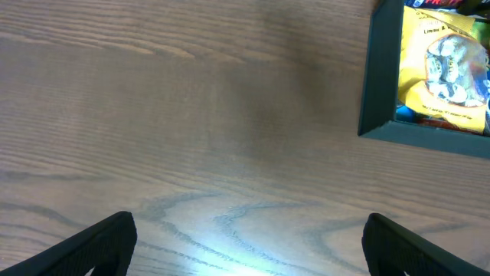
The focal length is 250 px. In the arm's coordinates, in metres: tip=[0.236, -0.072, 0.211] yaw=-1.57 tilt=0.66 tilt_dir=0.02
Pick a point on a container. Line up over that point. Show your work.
Container: pixel (376, 77)
Where the gripper would land: (248, 201)
Offset right in the image ≈ 0.153 m
Offset up in the image ≈ 0.148 m
Image right, in the arm's axes = (cos(yaw), sin(yaw)) = (cos(-1.57), sin(-1.57)) = (0.001, -1.000)
Image up, in the arm's axes = (-sin(yaw), cos(yaw)) = (1.000, 0.001)
Move = offset right × image right + offset up × image up = 0.153 × (0.001, -1.000) + 0.148 × (1.000, 0.001) = (0.148, -0.153) m
Target = tip + move = (0.236, -0.072) + (0.148, -0.153) = (0.384, -0.225) m
Length of the move = √(0.148² + (-0.153)²) = 0.213 m
Already lined up (within 0.02 m)? 0.213 ≥ 0.02, so no
